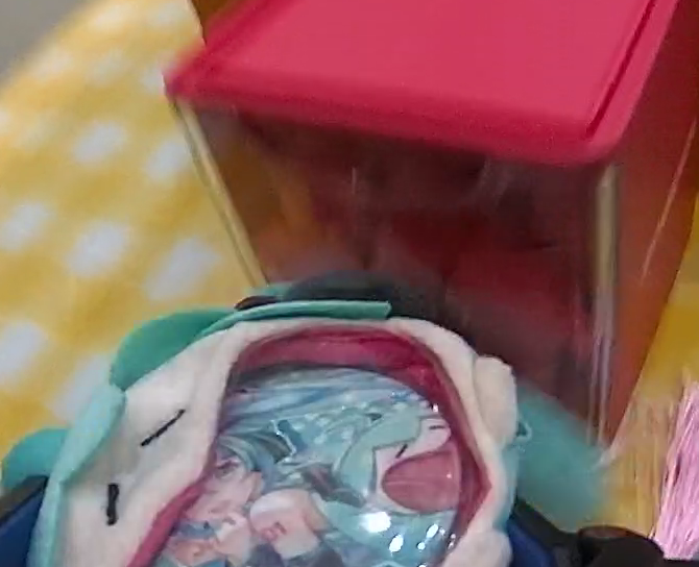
1. checking depth order, the spot at pixel (254, 131) or the teal plush pouch located at (276, 490) nearer the camera?
teal plush pouch located at (276, 490)
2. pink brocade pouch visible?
no
